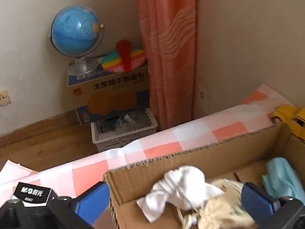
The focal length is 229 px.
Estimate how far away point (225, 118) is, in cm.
38.8
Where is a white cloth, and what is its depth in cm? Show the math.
Position in the image: (180, 193)
Edge pixels: (164, 173), (187, 210)
Size in pixels = √((187 − 164)² + (210 − 173)²) = 44 px
True size ≈ 4.6 cm
Distance = focal length × true size / size in pixels = 229 × 4.6 / 44 = 23.9 cm
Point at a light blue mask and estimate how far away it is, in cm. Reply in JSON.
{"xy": [285, 179], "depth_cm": 24.5}
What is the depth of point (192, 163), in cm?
25.7
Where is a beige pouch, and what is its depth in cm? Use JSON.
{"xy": [224, 216], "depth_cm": 23.1}
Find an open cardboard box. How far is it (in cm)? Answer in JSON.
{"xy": [194, 153], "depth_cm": 24.9}
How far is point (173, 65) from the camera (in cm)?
73.4
